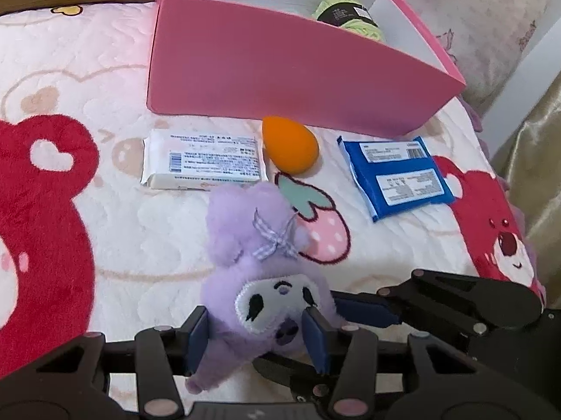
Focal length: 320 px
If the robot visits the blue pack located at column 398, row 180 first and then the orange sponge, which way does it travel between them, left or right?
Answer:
left
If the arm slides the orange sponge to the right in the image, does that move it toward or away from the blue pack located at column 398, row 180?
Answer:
toward
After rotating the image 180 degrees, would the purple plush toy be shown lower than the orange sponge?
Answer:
no
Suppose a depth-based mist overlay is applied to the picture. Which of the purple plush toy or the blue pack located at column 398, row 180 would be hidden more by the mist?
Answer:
the blue pack
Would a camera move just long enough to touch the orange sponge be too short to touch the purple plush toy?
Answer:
no
